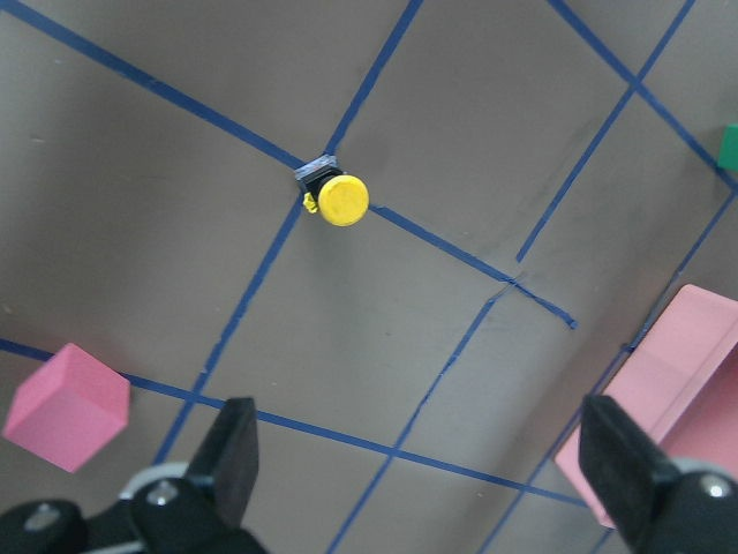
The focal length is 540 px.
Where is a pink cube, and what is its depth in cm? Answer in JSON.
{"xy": [70, 409], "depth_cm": 40.3}
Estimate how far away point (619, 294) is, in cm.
65.5
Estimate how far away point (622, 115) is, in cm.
54.7
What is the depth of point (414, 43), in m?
0.44
